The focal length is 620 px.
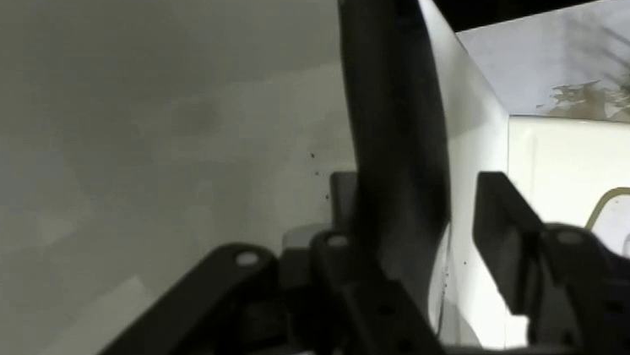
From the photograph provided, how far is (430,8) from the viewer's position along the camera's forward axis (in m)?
0.312

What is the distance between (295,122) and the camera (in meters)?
0.213

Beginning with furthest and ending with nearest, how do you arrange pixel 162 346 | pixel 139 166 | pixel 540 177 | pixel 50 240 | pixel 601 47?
pixel 601 47, pixel 540 177, pixel 139 166, pixel 50 240, pixel 162 346

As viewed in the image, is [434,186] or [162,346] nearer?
[162,346]

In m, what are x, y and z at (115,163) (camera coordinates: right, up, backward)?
(-0.048, 0.003, -0.149)

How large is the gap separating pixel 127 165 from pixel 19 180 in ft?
0.092

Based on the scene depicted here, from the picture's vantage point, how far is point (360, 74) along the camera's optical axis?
5.58 inches

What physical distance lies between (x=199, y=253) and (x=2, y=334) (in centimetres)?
5.7

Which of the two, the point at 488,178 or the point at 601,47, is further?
the point at 601,47

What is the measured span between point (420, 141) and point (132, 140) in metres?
0.071

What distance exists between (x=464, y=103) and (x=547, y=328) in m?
0.238

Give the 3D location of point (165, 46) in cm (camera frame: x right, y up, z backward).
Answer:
(-4.1, 3.6, -16.5)

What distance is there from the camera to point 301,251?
13.1 centimetres

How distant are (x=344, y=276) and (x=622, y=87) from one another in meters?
0.702

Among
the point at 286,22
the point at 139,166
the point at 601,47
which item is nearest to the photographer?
the point at 139,166

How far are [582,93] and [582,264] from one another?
2.223ft

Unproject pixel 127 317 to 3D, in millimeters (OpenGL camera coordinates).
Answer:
(-44, -33, -149)

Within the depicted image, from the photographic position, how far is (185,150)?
169 millimetres

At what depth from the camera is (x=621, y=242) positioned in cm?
37.4

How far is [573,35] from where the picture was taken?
2.452 feet

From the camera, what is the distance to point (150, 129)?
15.9 centimetres

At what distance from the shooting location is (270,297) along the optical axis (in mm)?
118
